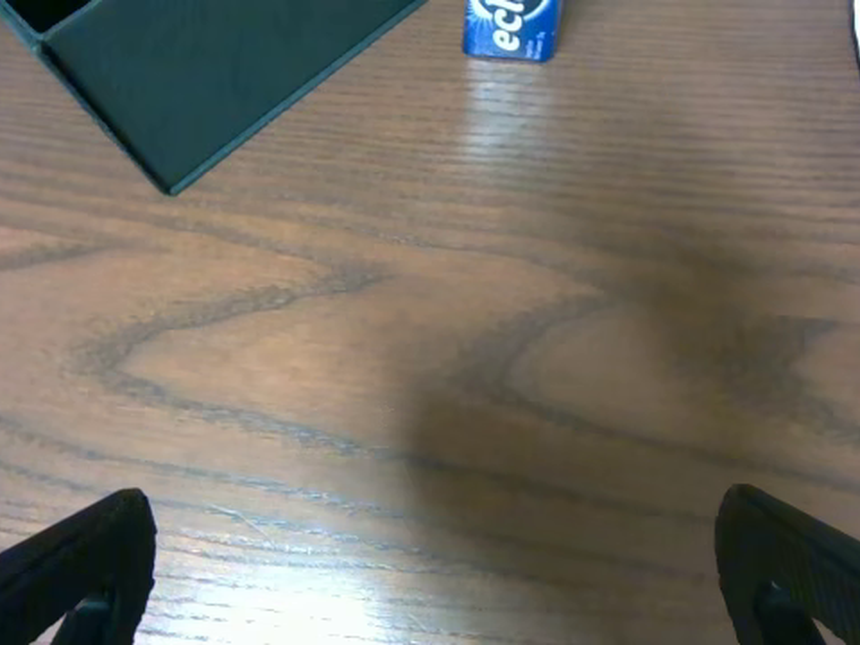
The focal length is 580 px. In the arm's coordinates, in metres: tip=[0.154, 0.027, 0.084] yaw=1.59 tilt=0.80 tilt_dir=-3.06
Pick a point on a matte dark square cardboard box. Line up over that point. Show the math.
Matte dark square cardboard box: at (183, 70)
Spot straight below the gripper: (444, 539)
Error right in the picture ≈ -0.090 m
Error up in the picture ≈ 0.154 m
Picture right, in the arm's axes = (cos(yaw), sin(yaw)) = (cos(1.59), sin(1.59)) = (-0.019, 1.000)
Picture up, in the arm's axes = (-sin(yaw), cos(yaw)) = (-1.000, -0.019)
Move = error right × picture right + error up × picture up = -0.090 × (-0.019, 1.000) + 0.154 × (-1.000, -0.019) = (-0.152, -0.093) m
Target = tip + move = (0.154, 0.027) + (-0.152, -0.093) = (0.002, -0.066) m
Length of the move = √((-0.152)² + (-0.093)²) = 0.178 m
Lined up already (within 0.02 m)? 0.178 ≥ 0.02, so no
